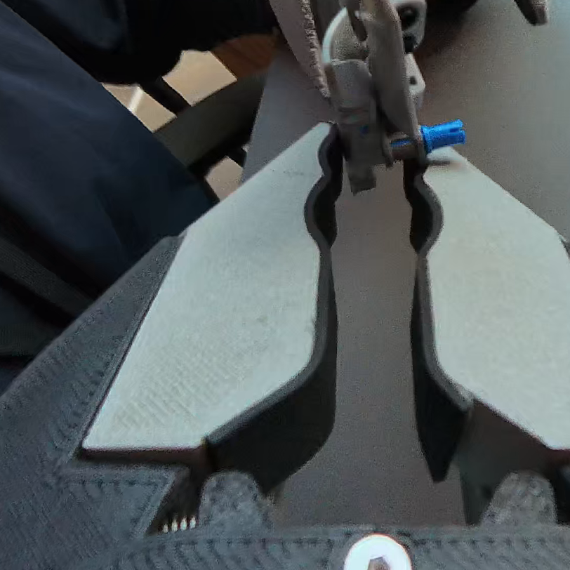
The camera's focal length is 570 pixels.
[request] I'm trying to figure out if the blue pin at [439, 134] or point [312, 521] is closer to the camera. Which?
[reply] blue pin at [439, 134]
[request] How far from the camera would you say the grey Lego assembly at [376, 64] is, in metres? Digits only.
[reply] 0.094
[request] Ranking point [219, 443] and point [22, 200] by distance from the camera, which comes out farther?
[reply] point [22, 200]
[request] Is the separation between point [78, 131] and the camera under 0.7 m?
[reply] yes
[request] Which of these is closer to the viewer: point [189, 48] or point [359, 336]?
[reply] point [359, 336]
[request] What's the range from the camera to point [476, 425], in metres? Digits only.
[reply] 0.069
